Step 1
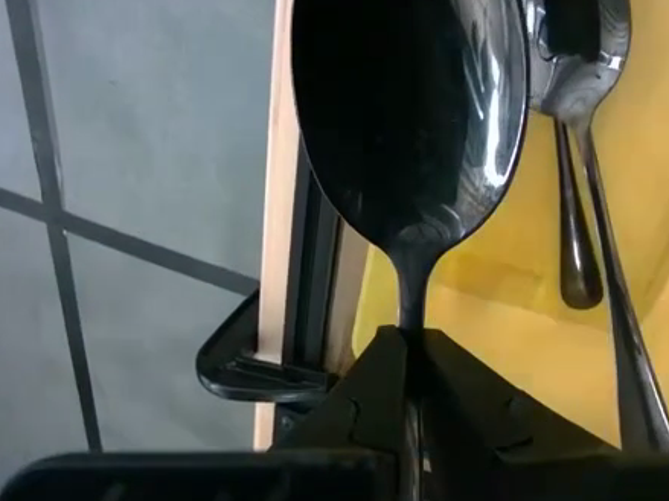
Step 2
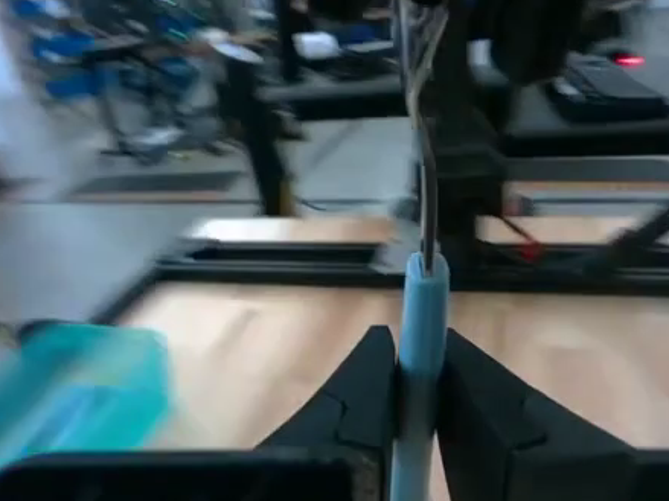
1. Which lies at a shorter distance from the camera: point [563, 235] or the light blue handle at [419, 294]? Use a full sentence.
Of point [563, 235] and the light blue handle at [419, 294], the shallower in depth is the light blue handle at [419, 294].
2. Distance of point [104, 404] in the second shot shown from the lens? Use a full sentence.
The z-distance from the camera to point [104, 404] in the second shot shown is 0.433 m.
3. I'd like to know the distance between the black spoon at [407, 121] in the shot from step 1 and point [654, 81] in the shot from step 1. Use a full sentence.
The direct distance between the black spoon at [407, 121] in the shot from step 1 and point [654, 81] in the shot from step 1 works out to 0.133 m.
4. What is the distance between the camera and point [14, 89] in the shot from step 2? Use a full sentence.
Point [14, 89] in the shot from step 2 sits 5.239 m from the camera.
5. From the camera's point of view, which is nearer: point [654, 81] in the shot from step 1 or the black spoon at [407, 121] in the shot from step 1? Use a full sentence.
Point [654, 81] in the shot from step 1 and the black spoon at [407, 121] in the shot from step 1 differ in depth, and the closer of them is the black spoon at [407, 121] in the shot from step 1.
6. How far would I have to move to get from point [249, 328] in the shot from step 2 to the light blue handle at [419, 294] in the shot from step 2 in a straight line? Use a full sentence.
The actual distance between point [249, 328] in the shot from step 2 and the light blue handle at [419, 294] in the shot from step 2 is close to 0.443 m.
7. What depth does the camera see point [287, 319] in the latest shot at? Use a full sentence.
The camera is separated from point [287, 319] in the latest shot by 0.514 m.
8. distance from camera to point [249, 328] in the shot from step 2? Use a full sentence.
Seen from the camera, point [249, 328] in the shot from step 2 lies at a depth of 0.511 m.
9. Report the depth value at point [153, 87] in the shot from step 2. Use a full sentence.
The camera sees point [153, 87] in the shot from step 2 at a depth of 4.440 m.
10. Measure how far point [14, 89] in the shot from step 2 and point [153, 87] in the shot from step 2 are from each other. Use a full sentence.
Point [14, 89] in the shot from step 2 and point [153, 87] in the shot from step 2 are 1.862 m apart.
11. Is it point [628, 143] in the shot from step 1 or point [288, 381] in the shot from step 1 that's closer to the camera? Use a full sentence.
Depth-wise, of point [628, 143] in the shot from step 1 and point [288, 381] in the shot from step 1, the nearer is point [628, 143] in the shot from step 1.
